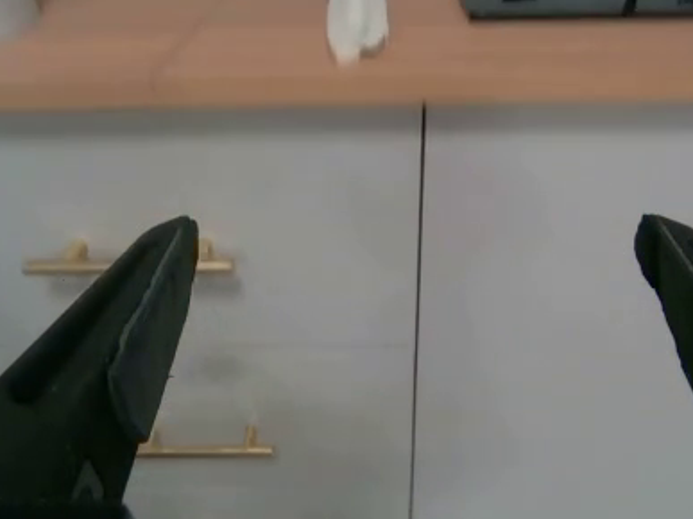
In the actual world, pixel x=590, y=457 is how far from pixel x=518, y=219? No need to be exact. 35 centimeters
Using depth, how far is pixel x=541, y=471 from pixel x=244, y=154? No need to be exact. 49 centimeters
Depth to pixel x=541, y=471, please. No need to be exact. 64 centimeters
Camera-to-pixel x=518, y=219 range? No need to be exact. 41 centimeters
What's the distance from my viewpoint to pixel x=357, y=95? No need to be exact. 34 centimeters
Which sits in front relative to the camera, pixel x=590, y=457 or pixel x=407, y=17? pixel x=407, y=17
